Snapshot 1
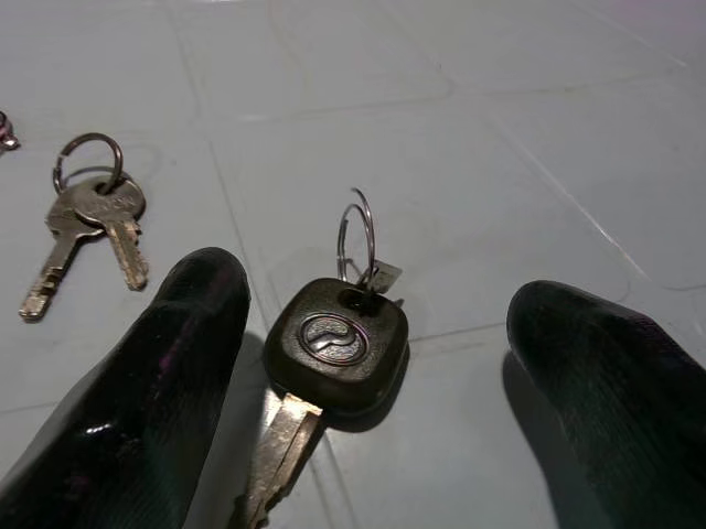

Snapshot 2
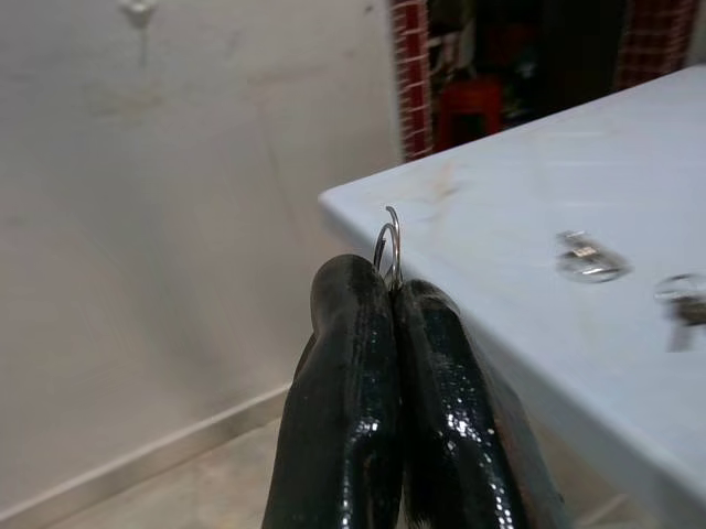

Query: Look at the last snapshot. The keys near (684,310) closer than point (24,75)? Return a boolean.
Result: true
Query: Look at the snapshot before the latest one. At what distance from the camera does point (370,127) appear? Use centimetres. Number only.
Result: 19.1
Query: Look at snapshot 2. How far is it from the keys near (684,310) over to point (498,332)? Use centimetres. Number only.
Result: 12.7
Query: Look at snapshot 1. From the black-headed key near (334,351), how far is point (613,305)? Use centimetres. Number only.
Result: 5.8
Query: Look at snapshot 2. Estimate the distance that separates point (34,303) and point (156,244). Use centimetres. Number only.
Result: 24.2
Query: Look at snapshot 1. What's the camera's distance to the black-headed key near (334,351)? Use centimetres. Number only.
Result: 10.5
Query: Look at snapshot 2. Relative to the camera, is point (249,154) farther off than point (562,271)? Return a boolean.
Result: true
